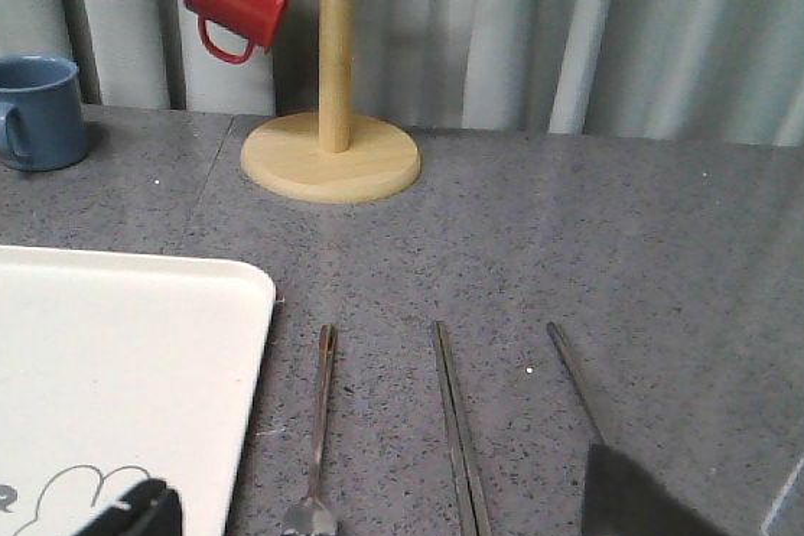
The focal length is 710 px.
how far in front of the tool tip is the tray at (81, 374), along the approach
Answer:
0.250 metres
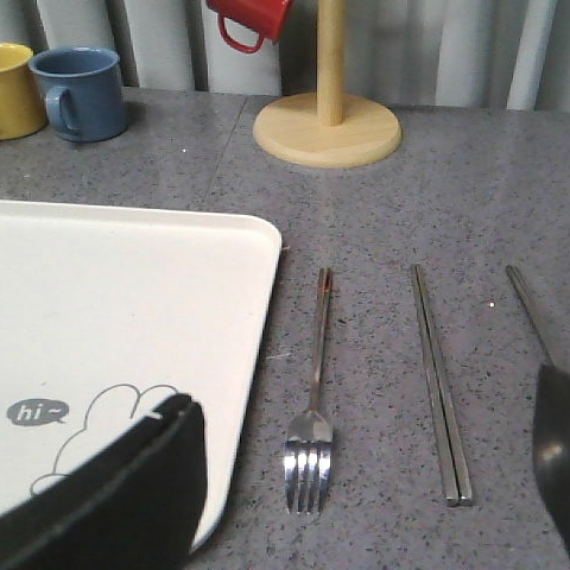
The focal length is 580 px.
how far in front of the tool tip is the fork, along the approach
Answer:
0.164 metres
